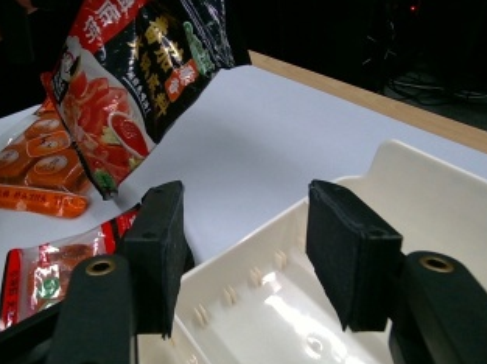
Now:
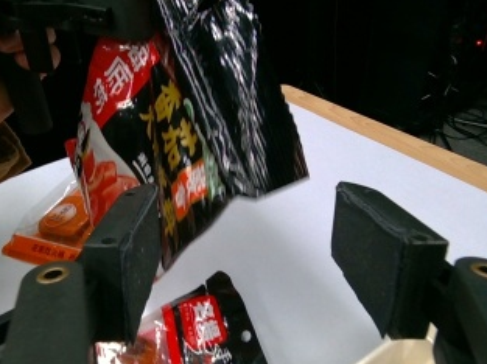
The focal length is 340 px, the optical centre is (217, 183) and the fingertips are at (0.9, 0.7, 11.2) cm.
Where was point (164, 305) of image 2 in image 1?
[103, 220]
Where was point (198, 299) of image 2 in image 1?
[134, 213]
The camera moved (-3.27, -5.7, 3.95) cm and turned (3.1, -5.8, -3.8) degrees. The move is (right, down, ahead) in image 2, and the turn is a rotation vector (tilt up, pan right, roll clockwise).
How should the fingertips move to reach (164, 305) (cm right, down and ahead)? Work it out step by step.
Same point in image 1: (103, 220)
Lens distortion: small
Corrected for the turn = (103, 220) rotated by (-3.1, 5.8, 3.8) degrees = (137, 231)
Shift in y = 231 − 305 = -74 px
Pixels from centre = 231 − 183 = 48 px
Depth = (focal length × move down − pixels from centre × move ahead) ÷ shift = (340 × (-5.7) − 48 × 3.95) ÷ (-74) = (-1938 − 189.6) ÷ (-74) = -2127.6 ÷ (-74) = 28.8 cm
Right of the camera = (x − centre x) × depth ÷ focal length = (164 − 217) × 28.8 ÷ 340 = -4.5 cm
Down from the camera = (y − centre y) × depth ÷ focal length = (305 − 183) × 28.8 ÷ 340 = 10.3 cm
From the fingertips = (right, down, depth) − fingertips = (-4.5, 10.3, 28.8) − (0.9, 0.7, 11.2) = (-5.4, 9.6, 17.6) cm
Between the fingers? no
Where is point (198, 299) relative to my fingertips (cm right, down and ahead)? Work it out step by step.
Same point in image 1: (134, 213)
Lens distortion: small
Corrected for the turn = (134, 213) rotated by (-3.1, 5.8, 3.8) degrees = (167, 226)
Shift in y = 226 − 299 = -73 px
Pixels from centre = 226 − 183 = 43 px
Depth = (focal length × move down − pixels from centre × move ahead) ÷ shift = (340 × (-5.7) − 43 × 3.95) ÷ (-73) = (-1938 − 169.85) ÷ (-73) = -2107.85 ÷ (-73) = 28.9 cm
Right of the camera = (x − centre x) × depth ÷ focal length = (198 − 217) × 28.9 ÷ 340 = -1.6 cm
Down from the camera = (y − centre y) × depth ÷ focal length = (299 − 183) × 28.9 ÷ 340 = 9.9 cm
From the fingertips = (right, down, depth) − fingertips = (-1.6, 9.9, 28.9) − (0.9, 0.7, 11.2) = (-2.5, 9.2, 17.7) cm
Between the fingers? no
